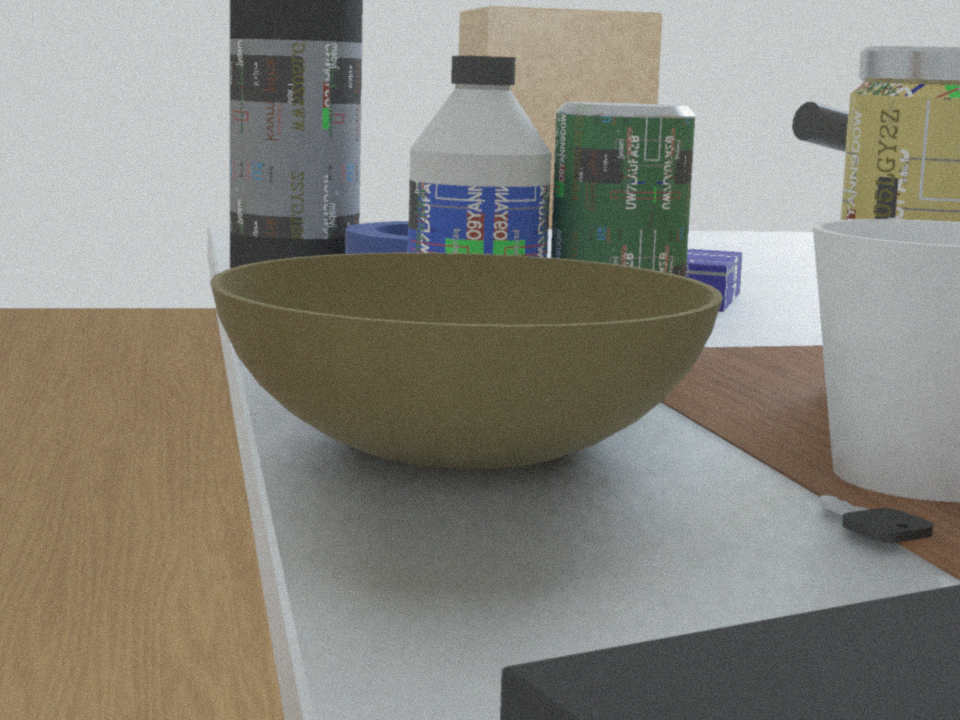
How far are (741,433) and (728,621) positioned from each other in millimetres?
208

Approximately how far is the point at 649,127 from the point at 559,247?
72mm

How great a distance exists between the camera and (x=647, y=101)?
312.3 cm

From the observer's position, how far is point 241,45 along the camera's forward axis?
0.844 metres

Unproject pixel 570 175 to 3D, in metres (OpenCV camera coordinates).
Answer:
(0.042, -0.086, 0.705)

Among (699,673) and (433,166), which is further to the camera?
(433,166)

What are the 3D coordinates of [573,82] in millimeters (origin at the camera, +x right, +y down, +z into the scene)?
(191, -568, 3085)

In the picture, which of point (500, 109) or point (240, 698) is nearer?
point (500, 109)

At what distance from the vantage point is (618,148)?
2.263 ft

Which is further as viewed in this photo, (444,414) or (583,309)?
(583,309)

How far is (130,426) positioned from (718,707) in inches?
126.24

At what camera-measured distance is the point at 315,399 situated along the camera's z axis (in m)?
0.499

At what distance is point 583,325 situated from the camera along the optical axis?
1.548 ft

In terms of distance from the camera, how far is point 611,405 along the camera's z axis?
49.9 cm

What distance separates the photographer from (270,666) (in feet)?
6.754

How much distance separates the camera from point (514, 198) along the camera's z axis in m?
0.686

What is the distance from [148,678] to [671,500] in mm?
1637
